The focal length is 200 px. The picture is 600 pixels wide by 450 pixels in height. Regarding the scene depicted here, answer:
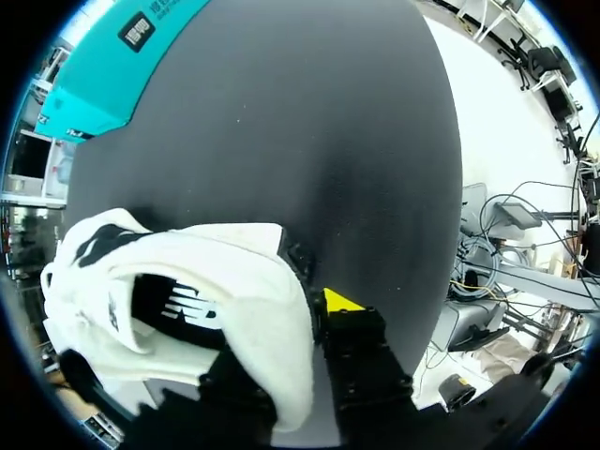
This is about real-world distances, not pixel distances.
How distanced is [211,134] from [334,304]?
174 millimetres

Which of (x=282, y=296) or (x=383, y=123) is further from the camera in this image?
(x=383, y=123)

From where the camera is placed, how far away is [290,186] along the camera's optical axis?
15.7cm

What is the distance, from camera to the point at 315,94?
155 millimetres

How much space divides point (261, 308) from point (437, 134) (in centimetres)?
20.8

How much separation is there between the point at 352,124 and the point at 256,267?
0.141 m

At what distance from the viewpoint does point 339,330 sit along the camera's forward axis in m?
0.069

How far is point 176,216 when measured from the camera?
0.162 meters

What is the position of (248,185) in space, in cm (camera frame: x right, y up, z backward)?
(-4.6, 3.0, -15.8)

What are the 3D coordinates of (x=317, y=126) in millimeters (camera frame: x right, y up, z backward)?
(11, 81, -155)

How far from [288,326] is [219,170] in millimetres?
141

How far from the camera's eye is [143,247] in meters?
0.070

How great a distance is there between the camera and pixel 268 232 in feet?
0.428

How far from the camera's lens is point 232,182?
0.521 ft

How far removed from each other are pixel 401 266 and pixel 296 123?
15.3cm

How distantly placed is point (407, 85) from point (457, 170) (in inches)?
4.03

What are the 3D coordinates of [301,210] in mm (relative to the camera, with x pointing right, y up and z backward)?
(-2, 8, -156)

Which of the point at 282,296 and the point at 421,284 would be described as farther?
the point at 421,284

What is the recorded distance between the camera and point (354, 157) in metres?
0.154

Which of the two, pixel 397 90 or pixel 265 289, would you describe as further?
pixel 397 90

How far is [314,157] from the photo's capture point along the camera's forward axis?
15.6 cm
